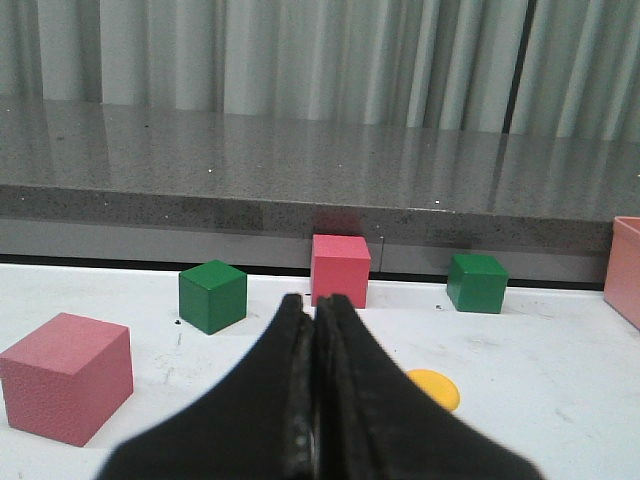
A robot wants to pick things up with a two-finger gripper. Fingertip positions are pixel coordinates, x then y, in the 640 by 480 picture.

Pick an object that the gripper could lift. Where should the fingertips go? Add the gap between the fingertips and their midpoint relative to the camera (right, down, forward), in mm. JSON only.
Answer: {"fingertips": [[177, 319], [257, 292]], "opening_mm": 89, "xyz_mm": [-98, 85, 480]}

